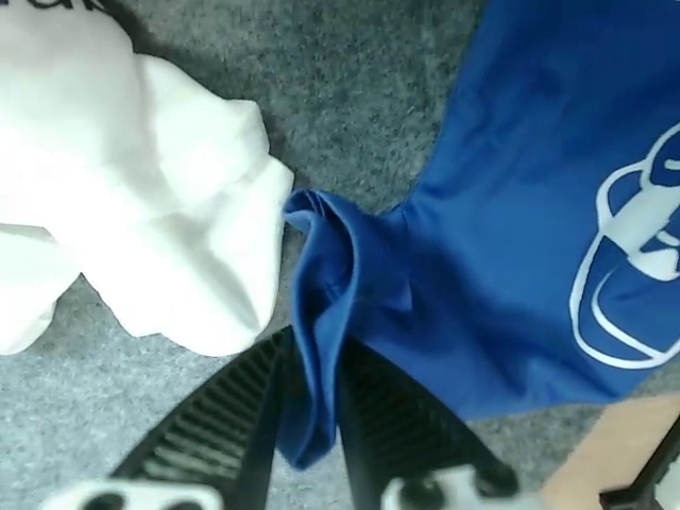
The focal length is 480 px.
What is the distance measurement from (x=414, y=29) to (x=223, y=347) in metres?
0.13

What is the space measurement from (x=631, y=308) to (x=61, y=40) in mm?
204

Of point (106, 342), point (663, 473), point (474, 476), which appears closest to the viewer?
point (474, 476)

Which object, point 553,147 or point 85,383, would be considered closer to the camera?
point 553,147

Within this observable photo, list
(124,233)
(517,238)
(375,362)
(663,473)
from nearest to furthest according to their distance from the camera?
(375,362)
(124,233)
(517,238)
(663,473)

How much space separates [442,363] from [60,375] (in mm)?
166

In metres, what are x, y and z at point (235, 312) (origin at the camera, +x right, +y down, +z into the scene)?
(-0.036, 0.020, 0.169)

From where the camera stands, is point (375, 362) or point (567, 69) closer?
point (375, 362)

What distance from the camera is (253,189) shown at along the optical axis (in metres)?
0.16

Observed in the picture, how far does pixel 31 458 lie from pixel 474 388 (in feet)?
0.69

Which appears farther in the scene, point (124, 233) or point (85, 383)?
point (85, 383)

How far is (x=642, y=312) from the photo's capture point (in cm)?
17.3

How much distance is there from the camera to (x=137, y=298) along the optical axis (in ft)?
0.52

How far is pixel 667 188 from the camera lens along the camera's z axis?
6.32 inches

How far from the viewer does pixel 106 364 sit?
210mm

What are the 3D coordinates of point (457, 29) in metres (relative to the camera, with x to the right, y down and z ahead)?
(0.039, -0.075, 0.159)

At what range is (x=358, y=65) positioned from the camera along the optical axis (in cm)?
16.3

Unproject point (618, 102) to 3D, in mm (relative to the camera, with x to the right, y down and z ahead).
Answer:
(90, -50, 154)

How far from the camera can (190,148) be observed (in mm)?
155

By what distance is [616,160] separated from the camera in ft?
0.53

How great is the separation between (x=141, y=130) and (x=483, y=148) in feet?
0.36

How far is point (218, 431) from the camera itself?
0.09m

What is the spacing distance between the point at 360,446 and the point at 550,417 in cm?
15.8
